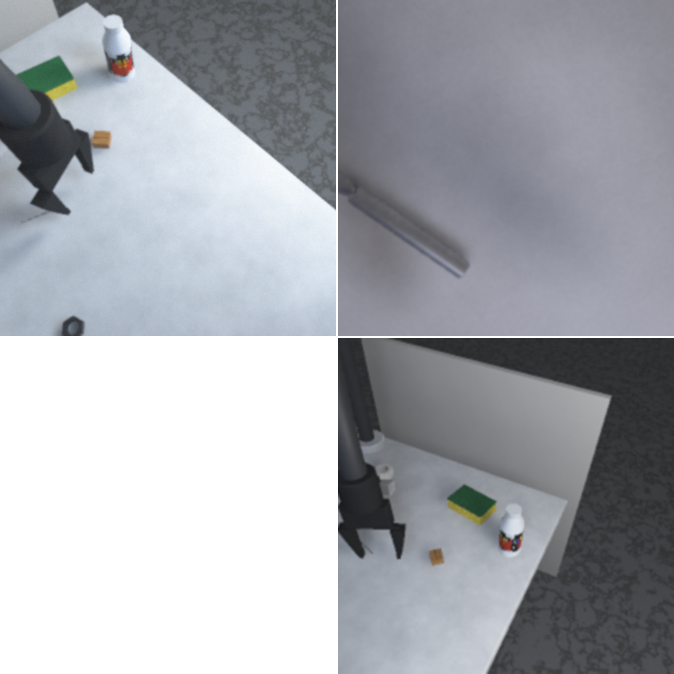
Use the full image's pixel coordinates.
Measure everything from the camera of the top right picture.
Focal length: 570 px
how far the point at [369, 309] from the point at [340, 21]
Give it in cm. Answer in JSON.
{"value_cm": 6.3}
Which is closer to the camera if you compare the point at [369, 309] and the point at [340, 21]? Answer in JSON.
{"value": "point at [340, 21]"}
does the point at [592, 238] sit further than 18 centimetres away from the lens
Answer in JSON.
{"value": false}
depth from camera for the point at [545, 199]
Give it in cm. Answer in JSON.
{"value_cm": 11.9}
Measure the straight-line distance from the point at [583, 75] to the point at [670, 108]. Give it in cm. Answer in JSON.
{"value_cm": 1.9}
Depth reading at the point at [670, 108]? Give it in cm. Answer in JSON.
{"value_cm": 11.1}
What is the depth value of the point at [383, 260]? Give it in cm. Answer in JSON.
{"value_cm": 12.5}
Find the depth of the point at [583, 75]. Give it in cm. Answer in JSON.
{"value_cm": 10.9}
